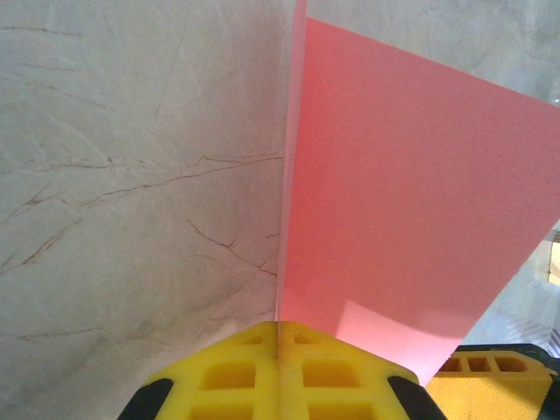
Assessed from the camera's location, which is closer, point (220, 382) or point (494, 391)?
point (220, 382)

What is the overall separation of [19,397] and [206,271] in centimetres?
4.9

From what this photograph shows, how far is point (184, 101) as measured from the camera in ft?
0.279

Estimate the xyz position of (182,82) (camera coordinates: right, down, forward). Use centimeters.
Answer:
(-2.3, -3.2, 8.4)

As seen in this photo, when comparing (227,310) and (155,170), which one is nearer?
(155,170)

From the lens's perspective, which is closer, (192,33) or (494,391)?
(192,33)

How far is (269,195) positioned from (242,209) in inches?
0.43

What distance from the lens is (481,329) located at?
0.279 meters

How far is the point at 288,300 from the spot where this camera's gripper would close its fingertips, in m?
0.030

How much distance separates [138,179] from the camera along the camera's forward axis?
0.081 meters

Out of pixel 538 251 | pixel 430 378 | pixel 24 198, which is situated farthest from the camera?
pixel 538 251

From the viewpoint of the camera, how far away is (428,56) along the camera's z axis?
0.154 metres

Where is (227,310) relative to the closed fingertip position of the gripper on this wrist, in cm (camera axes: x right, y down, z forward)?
(-1.5, -0.5, 1.3)

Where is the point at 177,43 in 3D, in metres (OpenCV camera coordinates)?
(-0.023, -0.040, 0.081)

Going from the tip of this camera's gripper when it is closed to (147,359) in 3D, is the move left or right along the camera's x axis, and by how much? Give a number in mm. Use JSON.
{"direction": "left", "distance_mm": 35}

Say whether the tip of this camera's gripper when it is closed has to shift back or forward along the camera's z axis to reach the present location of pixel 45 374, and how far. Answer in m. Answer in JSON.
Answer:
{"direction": "back", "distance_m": 0.017}

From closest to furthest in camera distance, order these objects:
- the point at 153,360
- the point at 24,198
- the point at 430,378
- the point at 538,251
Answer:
1. the point at 24,198
2. the point at 153,360
3. the point at 430,378
4. the point at 538,251

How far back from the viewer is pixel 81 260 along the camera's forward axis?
7.6cm

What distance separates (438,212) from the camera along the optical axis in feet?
0.340

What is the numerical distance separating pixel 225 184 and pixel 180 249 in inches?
0.86

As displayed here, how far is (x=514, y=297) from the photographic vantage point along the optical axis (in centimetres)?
32.9

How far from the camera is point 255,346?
7.6cm

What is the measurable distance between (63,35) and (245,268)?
0.241 feet

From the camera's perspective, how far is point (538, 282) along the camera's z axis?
388 millimetres

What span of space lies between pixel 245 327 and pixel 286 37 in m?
0.091

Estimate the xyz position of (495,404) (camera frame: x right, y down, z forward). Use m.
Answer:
(0.088, 0.078, 0.136)

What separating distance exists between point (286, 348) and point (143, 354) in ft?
0.136
